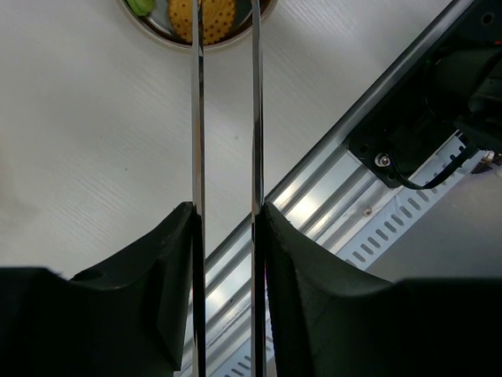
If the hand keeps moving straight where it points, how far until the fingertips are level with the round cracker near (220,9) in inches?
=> 6.1
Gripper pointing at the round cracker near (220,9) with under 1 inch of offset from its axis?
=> Yes.
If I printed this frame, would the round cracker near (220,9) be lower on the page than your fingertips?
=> No.
